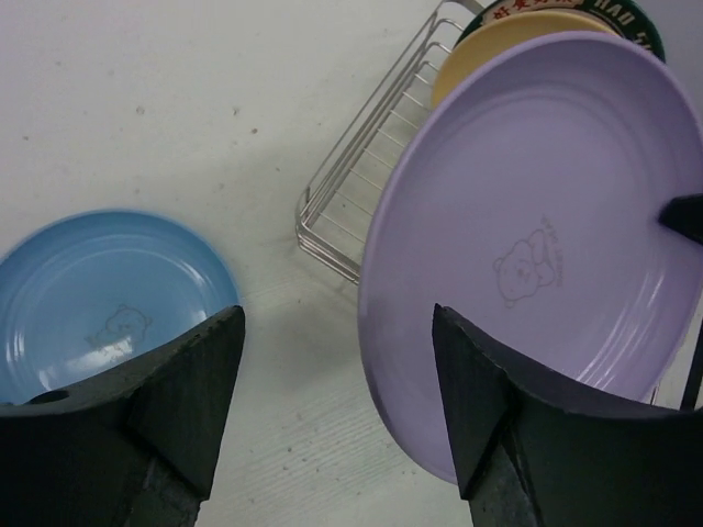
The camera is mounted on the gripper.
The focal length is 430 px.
### In the wrist camera image, does the dish rack at pixel x=341, y=198 need to be moved right or left to be at the blue plate at pixel x=105, y=286?
Left.

### To be at the lavender plate at pixel x=523, y=200, must the dish rack at pixel x=341, y=198 go farther from the camera or closer to it?
Closer.

### If a person nudged the lavender plate at pixel x=523, y=200 into line with the gripper, toward which side of the image would they nudge it?
Left.

### Compared with the lavender plate at pixel x=523, y=200, is the blue plate at pixel x=105, y=286 closer to the camera or farther from it?
Farther.

### To head to the blue plate at pixel x=105, y=286, should the lavender plate at pixel x=523, y=200 move down or up in the image?
Down.

